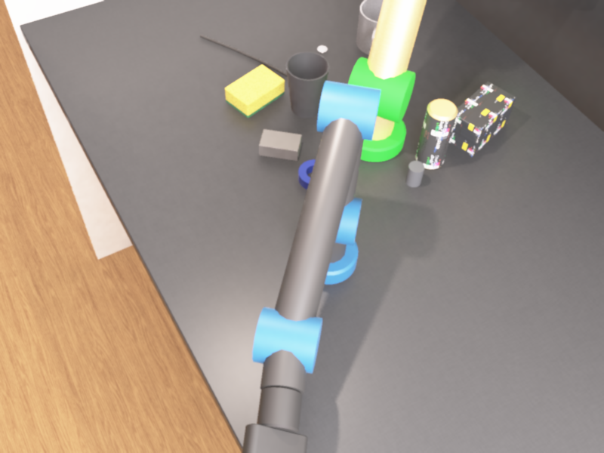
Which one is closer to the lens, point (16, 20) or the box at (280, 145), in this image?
The box at (280, 145).
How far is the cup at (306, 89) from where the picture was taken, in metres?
About 1.31 m.
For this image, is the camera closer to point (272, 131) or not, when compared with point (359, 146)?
No.
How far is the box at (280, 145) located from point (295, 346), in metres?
About 0.49 m.
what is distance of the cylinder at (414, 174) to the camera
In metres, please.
About 1.25 m.
